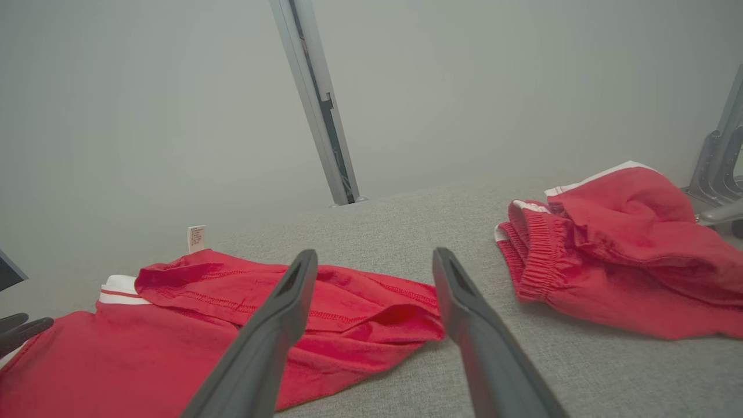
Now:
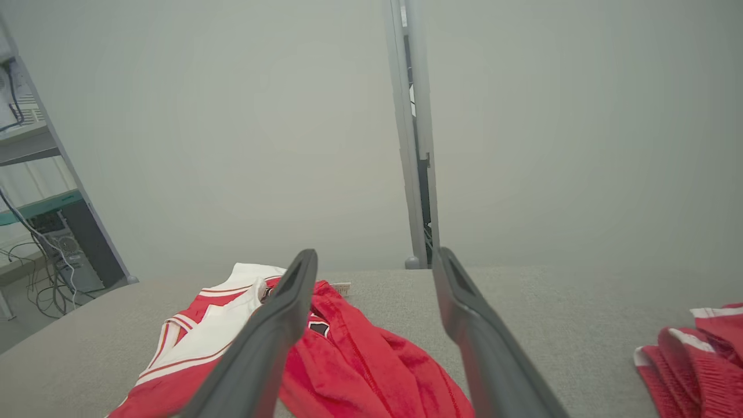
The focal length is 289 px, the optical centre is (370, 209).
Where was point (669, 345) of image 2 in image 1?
[515, 215]
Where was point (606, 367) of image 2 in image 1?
[473, 248]
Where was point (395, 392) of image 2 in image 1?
hidden
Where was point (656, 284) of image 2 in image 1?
[526, 181]
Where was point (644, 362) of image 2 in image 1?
[503, 237]
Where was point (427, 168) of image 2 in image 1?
[330, 109]
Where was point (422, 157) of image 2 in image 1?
[323, 98]
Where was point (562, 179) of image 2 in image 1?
[457, 107]
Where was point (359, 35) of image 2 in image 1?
out of view
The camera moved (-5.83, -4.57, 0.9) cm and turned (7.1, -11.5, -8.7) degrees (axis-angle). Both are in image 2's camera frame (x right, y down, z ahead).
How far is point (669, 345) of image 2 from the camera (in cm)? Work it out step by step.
Same point in image 1: (515, 215)
Lens distortion: too large to triangulate
Estimated depth ≈ 20.8 cm
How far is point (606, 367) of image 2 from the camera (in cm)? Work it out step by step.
Same point in image 1: (473, 248)
Lens distortion: too large to triangulate
Estimated depth ≈ 23.8 cm
